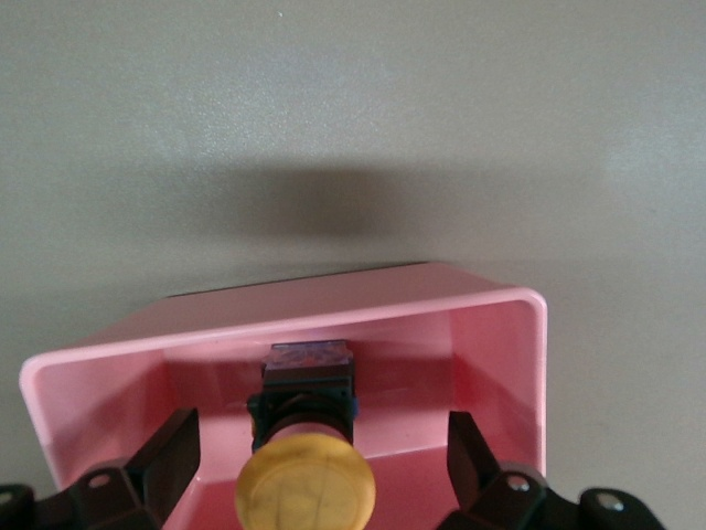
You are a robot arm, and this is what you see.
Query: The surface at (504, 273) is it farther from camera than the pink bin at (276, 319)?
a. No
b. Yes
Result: b.
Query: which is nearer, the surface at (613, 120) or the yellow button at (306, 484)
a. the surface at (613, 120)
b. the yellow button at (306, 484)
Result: b.
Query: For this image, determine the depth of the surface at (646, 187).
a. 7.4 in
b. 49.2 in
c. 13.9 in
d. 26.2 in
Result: a.
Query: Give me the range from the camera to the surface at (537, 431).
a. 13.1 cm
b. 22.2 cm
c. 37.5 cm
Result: a.
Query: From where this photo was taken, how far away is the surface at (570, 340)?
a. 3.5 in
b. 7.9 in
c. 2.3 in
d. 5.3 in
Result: b.
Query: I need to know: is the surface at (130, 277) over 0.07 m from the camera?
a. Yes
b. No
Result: a.
